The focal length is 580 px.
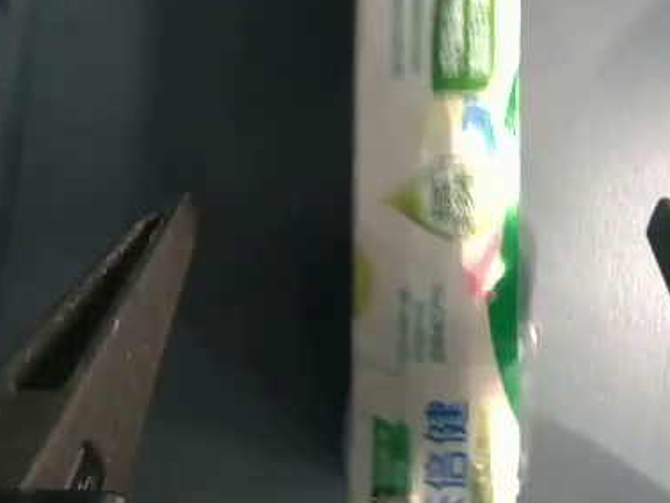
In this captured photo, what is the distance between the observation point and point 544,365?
0.510 ft

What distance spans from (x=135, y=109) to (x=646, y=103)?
0.485ft

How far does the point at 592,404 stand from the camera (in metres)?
0.153

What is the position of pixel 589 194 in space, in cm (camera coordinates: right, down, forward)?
(7.0, -1.6, 15.5)

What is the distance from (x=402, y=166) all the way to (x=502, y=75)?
0.028 meters

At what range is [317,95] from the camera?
176mm

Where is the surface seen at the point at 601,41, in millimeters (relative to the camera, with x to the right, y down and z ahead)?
(74, -58, 156)

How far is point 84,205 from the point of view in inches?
7.04

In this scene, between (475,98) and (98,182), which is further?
(98,182)

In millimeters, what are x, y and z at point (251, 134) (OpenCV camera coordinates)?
(-25, -35, 178)

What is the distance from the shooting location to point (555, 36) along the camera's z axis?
158 millimetres

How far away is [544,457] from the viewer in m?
0.154

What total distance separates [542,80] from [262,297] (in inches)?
3.99

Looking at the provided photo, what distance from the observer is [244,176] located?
0.177 m

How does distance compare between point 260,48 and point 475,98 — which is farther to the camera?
point 260,48

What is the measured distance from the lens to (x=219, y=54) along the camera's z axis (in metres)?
0.179

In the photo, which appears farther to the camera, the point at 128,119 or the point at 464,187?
the point at 128,119

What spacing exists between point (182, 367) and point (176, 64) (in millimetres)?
91

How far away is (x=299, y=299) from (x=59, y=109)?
93mm

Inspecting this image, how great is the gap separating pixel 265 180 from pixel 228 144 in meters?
0.016

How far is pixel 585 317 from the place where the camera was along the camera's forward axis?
0.155m
